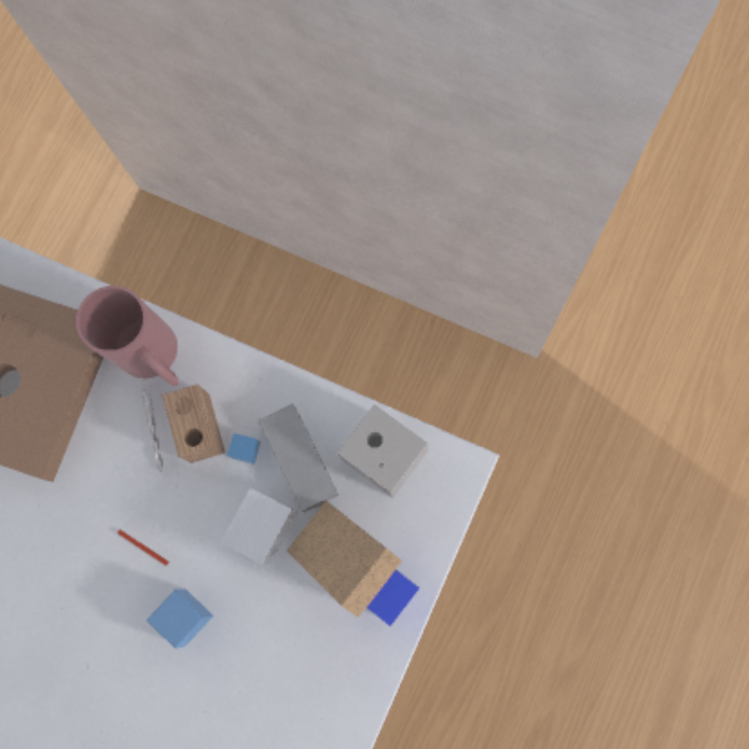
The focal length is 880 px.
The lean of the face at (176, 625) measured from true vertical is 90°.
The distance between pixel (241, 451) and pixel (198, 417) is 5.6 cm.
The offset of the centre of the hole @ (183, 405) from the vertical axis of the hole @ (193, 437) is 3.4 cm.
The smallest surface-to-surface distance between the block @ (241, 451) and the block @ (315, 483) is 0.9 cm.
